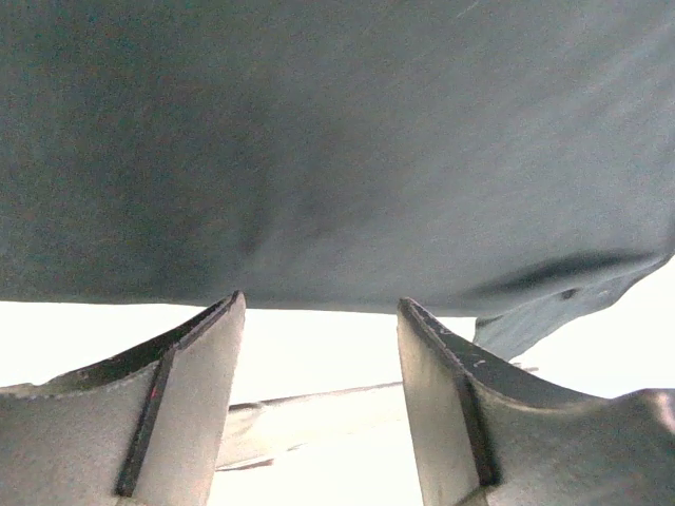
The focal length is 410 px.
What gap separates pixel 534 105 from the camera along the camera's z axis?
7.29 inches

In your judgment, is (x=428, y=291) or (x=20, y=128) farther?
(x=428, y=291)

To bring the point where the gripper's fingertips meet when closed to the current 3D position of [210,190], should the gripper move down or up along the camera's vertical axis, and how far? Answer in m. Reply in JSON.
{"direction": "up", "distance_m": 0.039}

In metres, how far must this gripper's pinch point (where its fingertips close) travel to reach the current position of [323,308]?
0.067

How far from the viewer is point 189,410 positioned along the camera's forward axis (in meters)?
0.097

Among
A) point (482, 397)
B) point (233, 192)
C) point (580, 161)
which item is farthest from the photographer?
point (580, 161)

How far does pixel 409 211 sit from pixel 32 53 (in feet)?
0.485

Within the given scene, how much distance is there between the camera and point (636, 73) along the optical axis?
207mm

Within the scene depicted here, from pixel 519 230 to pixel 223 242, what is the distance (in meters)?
0.196

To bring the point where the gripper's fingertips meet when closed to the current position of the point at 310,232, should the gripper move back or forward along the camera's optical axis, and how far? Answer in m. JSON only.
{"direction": "forward", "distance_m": 0.023}

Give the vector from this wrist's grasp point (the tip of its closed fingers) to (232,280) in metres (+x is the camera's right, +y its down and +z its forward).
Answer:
(-0.036, -0.007, 0.019)

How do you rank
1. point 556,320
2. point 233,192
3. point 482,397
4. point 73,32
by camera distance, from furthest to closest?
point 556,320 > point 233,192 > point 73,32 > point 482,397

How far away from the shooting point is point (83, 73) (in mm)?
96

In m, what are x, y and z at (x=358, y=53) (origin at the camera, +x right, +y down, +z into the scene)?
(0.007, -0.062, 0.126)

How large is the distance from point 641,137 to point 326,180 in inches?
8.91

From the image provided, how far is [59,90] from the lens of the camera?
3.76 inches

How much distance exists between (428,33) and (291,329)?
14.9cm

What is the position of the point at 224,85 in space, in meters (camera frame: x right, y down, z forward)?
(-0.031, -0.047, 0.114)

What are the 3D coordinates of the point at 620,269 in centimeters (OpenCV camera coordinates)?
(29.1, 1.4, 41.8)

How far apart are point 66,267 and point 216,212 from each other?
4.9 centimetres

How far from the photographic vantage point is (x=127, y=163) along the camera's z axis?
0.115 meters

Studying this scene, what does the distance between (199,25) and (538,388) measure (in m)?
0.109

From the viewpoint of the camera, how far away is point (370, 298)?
23.4 centimetres

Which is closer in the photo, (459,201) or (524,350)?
(459,201)

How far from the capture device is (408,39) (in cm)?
13.1

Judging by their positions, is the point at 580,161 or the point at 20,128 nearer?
the point at 20,128

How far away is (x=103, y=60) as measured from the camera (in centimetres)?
9.6
